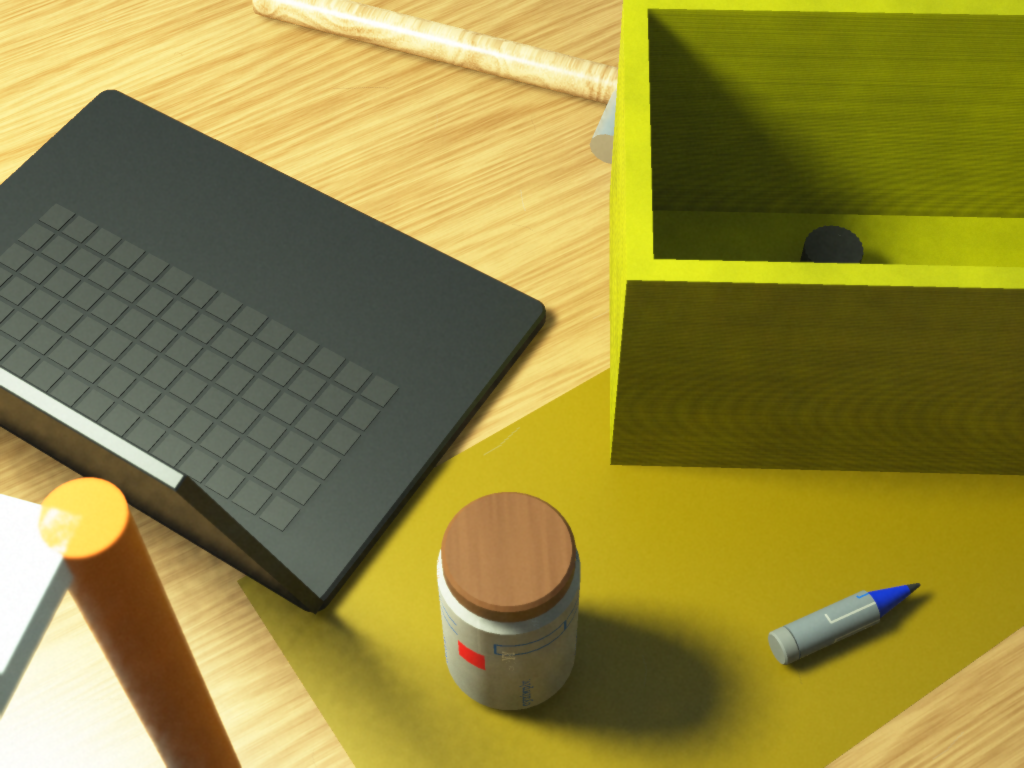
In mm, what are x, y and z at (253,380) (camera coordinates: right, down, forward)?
(-150, -2, 884)

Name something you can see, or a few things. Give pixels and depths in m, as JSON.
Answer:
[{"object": "hammer", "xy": [460, 51], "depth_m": 1.024}, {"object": "marker", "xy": [834, 622], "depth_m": 0.789}]

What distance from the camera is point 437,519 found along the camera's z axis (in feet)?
2.775

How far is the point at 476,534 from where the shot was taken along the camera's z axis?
2.323 ft

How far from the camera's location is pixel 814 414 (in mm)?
815

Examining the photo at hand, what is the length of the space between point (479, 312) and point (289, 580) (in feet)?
0.754

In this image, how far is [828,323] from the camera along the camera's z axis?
0.747 m

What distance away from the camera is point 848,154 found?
36.14 inches

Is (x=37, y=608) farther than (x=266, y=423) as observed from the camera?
No

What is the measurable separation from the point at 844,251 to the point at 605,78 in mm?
206

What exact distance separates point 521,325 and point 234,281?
0.177 m

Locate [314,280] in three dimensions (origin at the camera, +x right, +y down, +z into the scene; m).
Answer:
(-0.120, -0.063, 0.925)

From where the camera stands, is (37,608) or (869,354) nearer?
(37,608)

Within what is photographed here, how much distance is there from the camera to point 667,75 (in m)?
0.869

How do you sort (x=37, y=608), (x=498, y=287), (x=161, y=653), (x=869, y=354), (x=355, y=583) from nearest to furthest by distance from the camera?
(x=37, y=608) < (x=161, y=653) < (x=869, y=354) < (x=355, y=583) < (x=498, y=287)

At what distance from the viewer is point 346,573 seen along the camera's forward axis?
81.7 cm

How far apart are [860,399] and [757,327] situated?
87 millimetres

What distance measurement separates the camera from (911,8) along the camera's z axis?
0.827 meters
